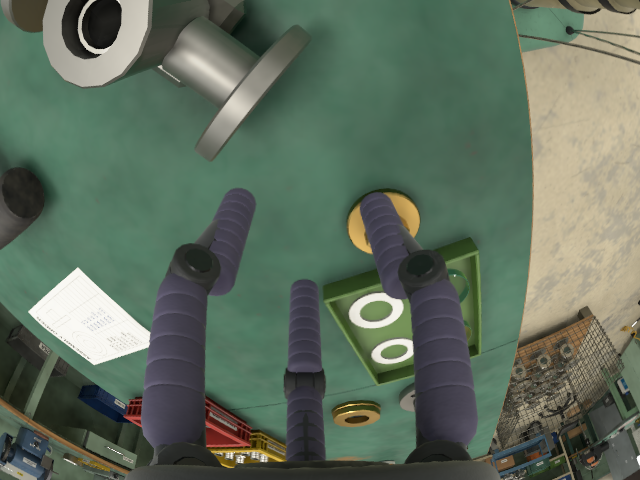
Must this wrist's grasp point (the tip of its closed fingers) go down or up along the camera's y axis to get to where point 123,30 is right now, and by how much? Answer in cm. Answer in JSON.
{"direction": "up", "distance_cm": 8.5}

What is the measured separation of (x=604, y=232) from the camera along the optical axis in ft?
4.285

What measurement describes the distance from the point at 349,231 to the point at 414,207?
5.6 centimetres

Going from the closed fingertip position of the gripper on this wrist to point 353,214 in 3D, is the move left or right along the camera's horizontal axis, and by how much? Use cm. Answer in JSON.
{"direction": "right", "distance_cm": 3.2}

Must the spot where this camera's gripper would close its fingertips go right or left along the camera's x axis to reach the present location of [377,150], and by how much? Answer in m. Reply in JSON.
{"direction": "right", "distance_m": 0.048}

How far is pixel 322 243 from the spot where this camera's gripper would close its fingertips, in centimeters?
14.9

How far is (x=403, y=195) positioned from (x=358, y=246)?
0.059m

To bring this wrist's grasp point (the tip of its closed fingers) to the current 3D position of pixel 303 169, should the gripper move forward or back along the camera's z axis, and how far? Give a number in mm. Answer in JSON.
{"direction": "forward", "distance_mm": 106}

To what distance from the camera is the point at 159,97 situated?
0.194m

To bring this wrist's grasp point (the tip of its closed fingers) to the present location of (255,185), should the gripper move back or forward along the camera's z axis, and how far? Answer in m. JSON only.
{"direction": "forward", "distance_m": 0.112}

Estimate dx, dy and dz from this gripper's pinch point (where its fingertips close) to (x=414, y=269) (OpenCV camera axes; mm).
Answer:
(31, 3, -45)

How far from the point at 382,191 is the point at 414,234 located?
50mm

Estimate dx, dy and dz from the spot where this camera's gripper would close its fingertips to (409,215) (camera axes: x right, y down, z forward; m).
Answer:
(0.078, -0.024, 0.122)

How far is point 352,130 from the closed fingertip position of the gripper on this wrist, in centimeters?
12.4

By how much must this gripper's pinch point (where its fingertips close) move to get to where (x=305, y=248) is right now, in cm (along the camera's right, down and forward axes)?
(-0.7, 0.3, 15.2)

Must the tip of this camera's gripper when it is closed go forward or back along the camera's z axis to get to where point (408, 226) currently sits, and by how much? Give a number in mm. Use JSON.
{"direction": "forward", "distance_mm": 128}

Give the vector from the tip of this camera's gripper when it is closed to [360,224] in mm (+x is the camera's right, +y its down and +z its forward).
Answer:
(38, -17, 126)

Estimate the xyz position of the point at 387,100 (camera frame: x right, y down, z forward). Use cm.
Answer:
(4.7, -9.6, 20.4)

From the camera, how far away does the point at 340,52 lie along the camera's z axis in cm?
18.3

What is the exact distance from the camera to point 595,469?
10.849 ft
